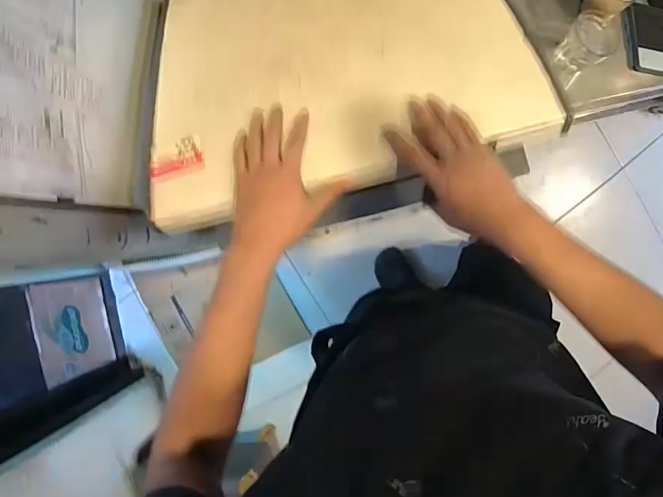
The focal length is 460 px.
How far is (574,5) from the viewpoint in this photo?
2.296ft

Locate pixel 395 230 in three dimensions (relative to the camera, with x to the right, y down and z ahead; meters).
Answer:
(0.202, -0.056, 1.455)

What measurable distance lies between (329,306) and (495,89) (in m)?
1.106

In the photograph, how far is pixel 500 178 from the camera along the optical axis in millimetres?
463

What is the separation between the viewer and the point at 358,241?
1457 mm

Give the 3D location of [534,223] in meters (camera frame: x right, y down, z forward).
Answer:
(0.206, -0.020, 0.435)

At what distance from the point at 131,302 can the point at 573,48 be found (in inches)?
62.07

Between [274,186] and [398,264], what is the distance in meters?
0.951

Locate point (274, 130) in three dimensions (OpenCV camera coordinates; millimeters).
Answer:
(-69, -141, 538)

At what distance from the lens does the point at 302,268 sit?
149.2 centimetres

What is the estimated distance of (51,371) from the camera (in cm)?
165.2

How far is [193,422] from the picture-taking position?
1.383 feet

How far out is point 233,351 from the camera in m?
0.456

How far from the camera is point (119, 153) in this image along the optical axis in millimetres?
595

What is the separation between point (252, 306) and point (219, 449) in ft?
0.517

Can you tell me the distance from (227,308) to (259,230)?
0.088 meters

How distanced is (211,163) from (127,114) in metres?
0.205

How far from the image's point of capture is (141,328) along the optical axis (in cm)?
156.1
